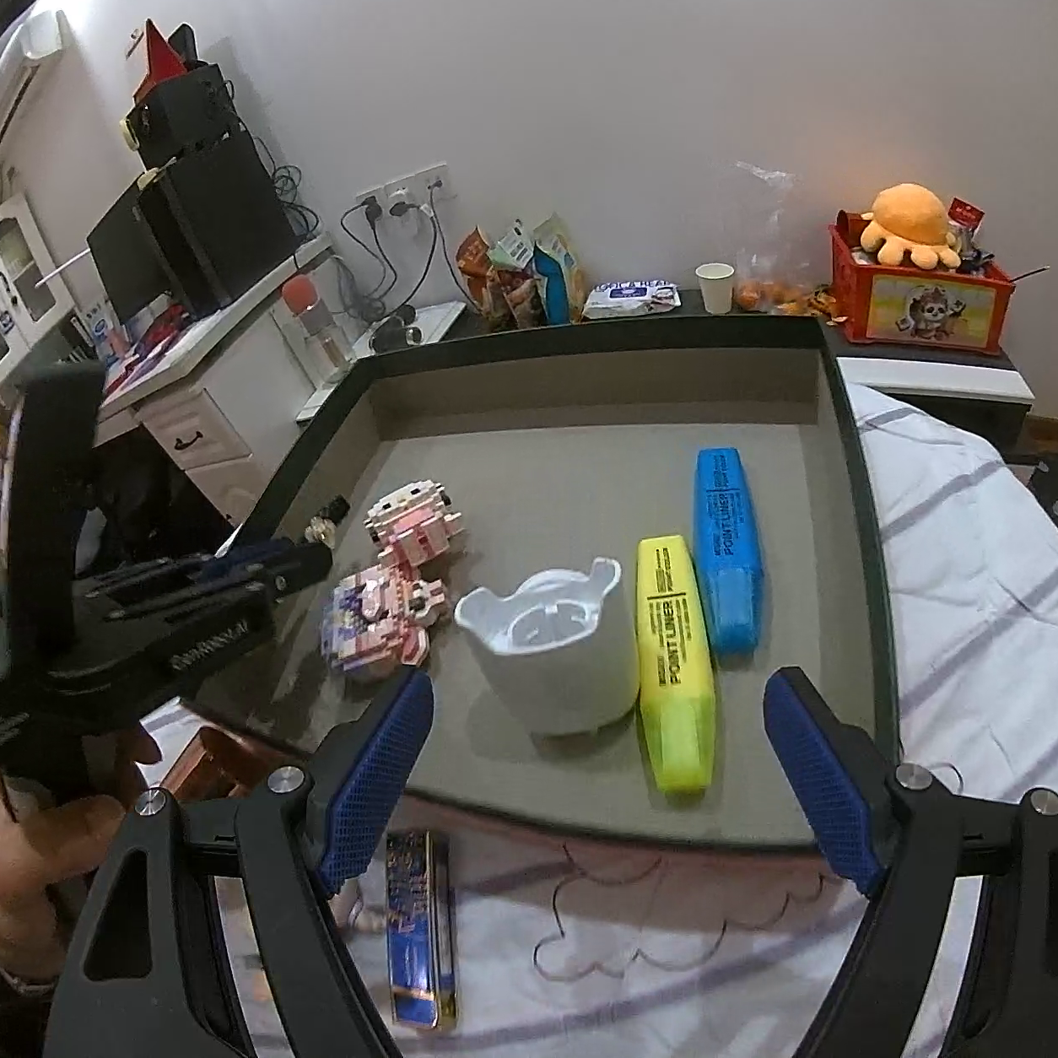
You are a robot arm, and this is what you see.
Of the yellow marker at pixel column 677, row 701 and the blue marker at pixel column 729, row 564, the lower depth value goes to the yellow marker.
